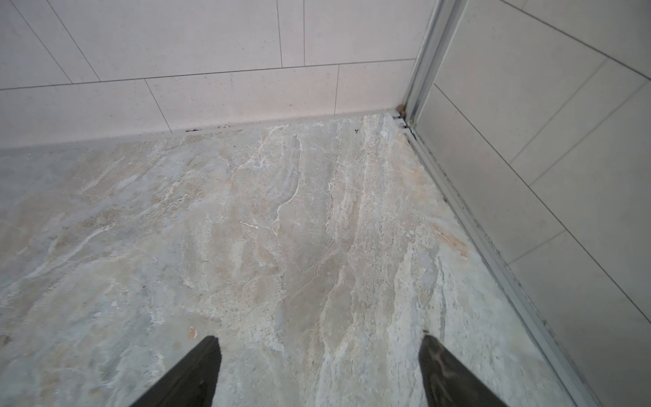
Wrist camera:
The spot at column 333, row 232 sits 30 cm from the camera.
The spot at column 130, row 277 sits 26 cm from the camera.
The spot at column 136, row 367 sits 21 cm from the camera.
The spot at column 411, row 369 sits 22 cm from the camera.
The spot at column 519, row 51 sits 27 cm from the camera.
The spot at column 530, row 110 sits 27 cm from the camera.
